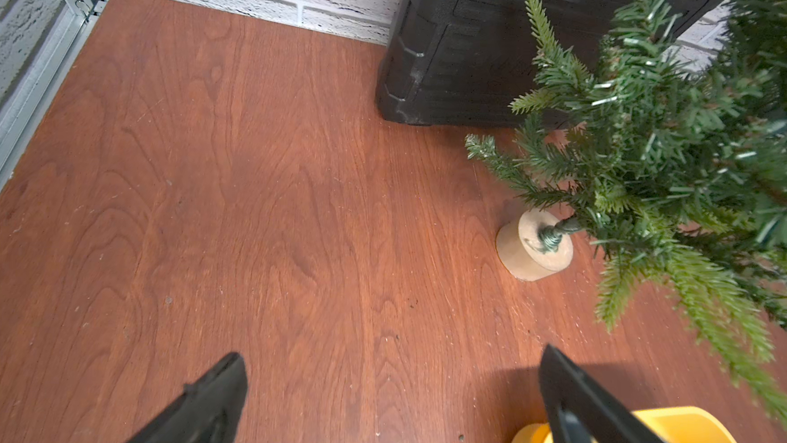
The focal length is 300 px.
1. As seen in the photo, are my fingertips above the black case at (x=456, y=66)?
No.
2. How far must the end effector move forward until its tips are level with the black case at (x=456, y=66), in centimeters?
Roughly 30.8 centimeters.
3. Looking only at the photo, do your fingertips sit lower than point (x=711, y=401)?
No.
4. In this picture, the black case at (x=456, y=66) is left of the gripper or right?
Right.
